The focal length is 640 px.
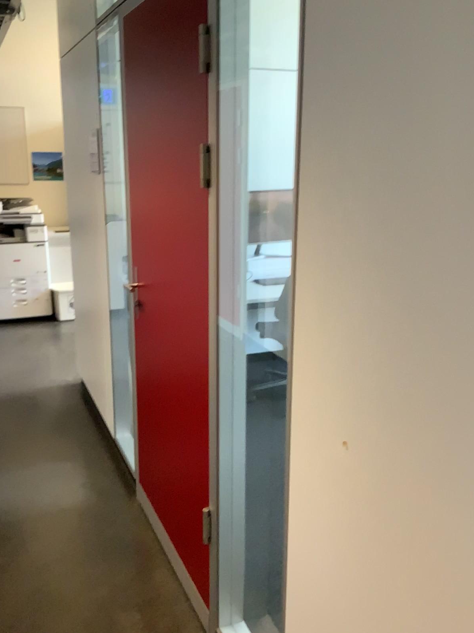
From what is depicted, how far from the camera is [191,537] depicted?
233cm

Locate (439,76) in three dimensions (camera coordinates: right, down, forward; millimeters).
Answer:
(288, -340, 912)

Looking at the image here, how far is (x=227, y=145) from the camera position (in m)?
1.73

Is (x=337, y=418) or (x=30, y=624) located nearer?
(x=337, y=418)

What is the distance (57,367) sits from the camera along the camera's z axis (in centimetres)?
469

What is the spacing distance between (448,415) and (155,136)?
165 centimetres

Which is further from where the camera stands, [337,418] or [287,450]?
[287,450]

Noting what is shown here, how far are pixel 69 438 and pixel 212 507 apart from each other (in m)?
1.78

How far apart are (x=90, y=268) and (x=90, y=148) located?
647mm

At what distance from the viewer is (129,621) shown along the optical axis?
7.29 ft

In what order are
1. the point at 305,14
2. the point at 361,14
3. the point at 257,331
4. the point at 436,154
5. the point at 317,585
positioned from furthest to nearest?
the point at 257,331, the point at 317,585, the point at 305,14, the point at 361,14, the point at 436,154

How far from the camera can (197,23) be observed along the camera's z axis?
5.96ft

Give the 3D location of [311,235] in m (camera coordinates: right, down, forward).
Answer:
(0.15, -0.17, 1.31)

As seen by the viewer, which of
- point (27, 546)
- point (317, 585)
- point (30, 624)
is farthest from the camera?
point (27, 546)

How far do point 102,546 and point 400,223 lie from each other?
6.87 ft

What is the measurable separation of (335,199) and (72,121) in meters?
2.41

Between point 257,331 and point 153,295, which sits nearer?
point 257,331

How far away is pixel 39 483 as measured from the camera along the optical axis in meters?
3.09

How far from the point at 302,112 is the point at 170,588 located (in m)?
1.82

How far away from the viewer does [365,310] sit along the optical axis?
1.14 m

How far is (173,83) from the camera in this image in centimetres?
208

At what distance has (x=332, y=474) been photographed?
4.33ft

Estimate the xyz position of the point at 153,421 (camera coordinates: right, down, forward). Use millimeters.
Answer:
(-356, 442, 2701)
